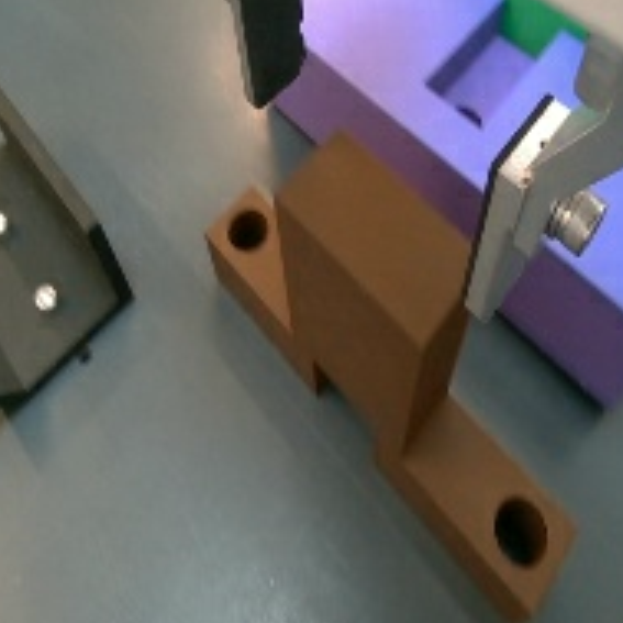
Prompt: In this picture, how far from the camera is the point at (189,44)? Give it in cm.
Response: 34.2 cm

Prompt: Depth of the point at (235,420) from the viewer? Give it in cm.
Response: 23.9 cm

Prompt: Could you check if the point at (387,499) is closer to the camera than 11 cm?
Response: no

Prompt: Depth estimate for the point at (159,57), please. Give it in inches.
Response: 13.3 in

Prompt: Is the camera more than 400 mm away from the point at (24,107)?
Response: no

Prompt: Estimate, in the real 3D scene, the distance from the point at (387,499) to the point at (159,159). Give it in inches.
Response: 7.6 in

